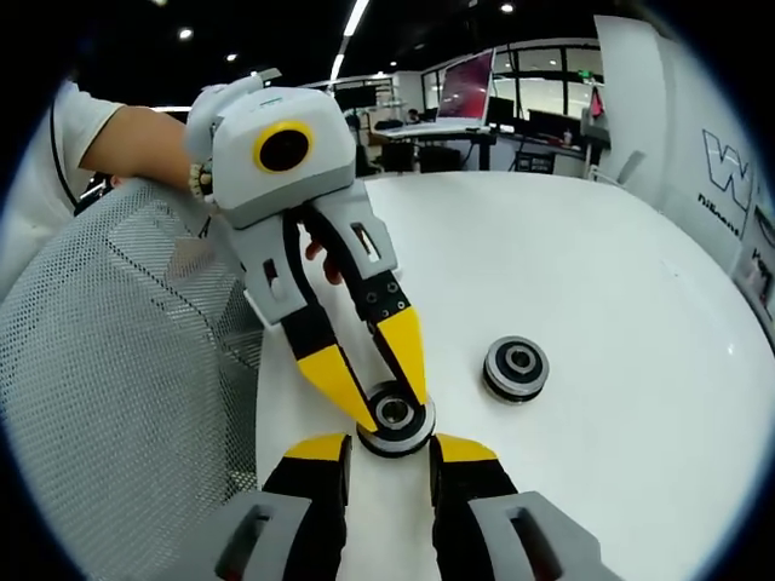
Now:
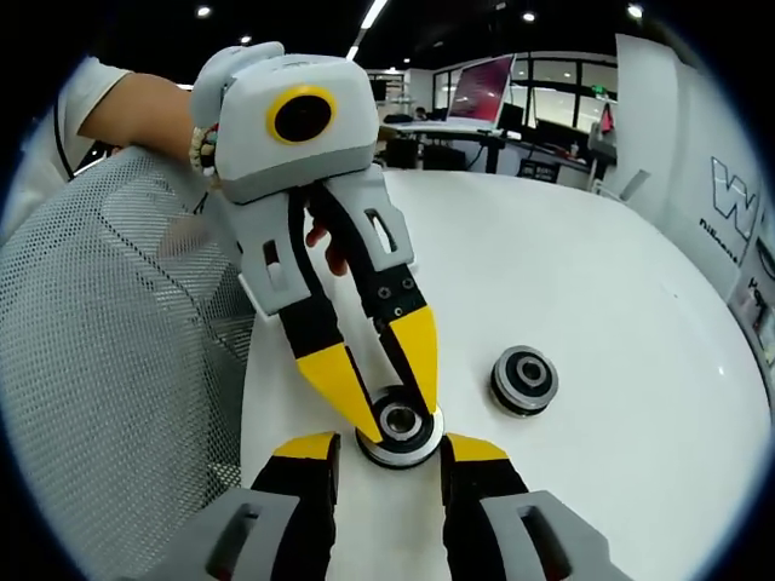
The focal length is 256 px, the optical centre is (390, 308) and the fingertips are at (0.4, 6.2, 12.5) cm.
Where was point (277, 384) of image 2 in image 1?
[287, 388]
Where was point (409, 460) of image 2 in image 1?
[403, 447]
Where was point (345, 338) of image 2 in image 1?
[340, 340]
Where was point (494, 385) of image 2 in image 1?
[486, 375]
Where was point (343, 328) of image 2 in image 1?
[341, 332]
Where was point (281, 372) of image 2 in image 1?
[290, 376]
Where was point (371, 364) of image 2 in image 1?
[369, 363]
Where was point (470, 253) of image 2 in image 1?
[460, 252]
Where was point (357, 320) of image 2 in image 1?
[355, 323]
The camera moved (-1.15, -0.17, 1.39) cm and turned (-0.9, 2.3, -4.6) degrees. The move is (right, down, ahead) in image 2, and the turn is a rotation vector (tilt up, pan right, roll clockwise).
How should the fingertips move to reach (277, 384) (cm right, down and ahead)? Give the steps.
In image 1: (287, 388)
Lens distortion: small
Without the rotation = (287, 388) rotated by (0.9, -2.3, 4.6) degrees = (269, 376)
Parallax in x = 269 - 277 = -8 px, too small to triangulate
Estimated depth ≈ 14.3 cm
Right of the camera ≈ -7.0 cm
Down from the camera ≈ 4.7 cm
Offset = (right, down, depth) - fingertips = (-7.0, 4.7, 14.3) - (0.4, 6.2, 12.5) = (-7.4, -1.5, 1.8) cm
Between the fingers? no
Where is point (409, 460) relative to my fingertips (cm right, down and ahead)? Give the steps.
In image 1: (403, 447)
Lens distortion: too large to triangulate
Estimated depth ≈ 10.1 cm
Right of the camera ≈ 0.9 cm
Down from the camera ≈ 6.9 cm
Offset = (right, down, depth) - fingertips = (0.9, 6.9, 10.1) - (0.4, 6.2, 12.5) = (0.5, 0.7, -2.4) cm
Between the fingers? yes
